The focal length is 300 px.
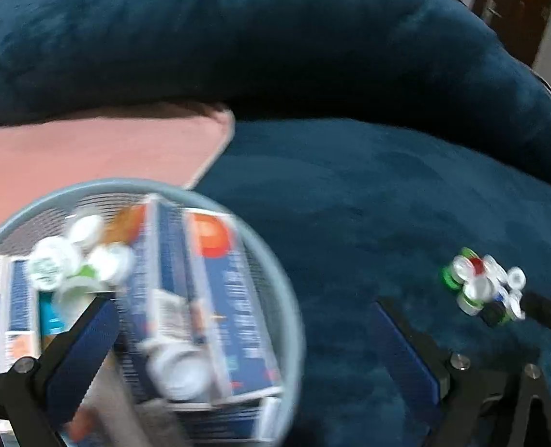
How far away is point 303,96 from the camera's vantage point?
0.483 metres

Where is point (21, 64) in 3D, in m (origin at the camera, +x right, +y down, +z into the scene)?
(-0.425, -0.272, 0.311)

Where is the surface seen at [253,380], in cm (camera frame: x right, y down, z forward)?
(-1.0, 8.6, 14.7)

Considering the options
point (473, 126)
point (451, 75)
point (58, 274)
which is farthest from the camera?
point (473, 126)

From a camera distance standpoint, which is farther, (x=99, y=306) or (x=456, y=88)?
(x=456, y=88)

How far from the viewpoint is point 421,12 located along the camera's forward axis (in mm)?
382

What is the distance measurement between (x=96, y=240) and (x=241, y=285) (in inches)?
4.82

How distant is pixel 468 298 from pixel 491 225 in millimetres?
218

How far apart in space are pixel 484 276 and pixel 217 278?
29.8 centimetres

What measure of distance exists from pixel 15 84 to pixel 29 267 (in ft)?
1.448

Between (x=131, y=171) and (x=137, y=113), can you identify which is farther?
(x=137, y=113)

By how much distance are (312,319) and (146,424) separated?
0.175 m

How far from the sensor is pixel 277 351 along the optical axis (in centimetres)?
17.2

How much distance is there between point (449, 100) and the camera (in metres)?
0.482

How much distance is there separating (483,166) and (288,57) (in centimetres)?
48.5

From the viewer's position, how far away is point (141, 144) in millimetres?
394

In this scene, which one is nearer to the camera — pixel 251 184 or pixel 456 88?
pixel 251 184

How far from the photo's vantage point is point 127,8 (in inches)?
12.95

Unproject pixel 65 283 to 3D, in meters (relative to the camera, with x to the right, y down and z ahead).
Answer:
(-0.133, 0.040, 0.153)

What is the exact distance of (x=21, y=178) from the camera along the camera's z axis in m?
0.297

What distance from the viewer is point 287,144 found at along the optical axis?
460 millimetres

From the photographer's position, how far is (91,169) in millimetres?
334

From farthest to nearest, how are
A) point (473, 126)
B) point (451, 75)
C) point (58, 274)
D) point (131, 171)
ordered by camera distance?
1. point (473, 126)
2. point (451, 75)
3. point (131, 171)
4. point (58, 274)
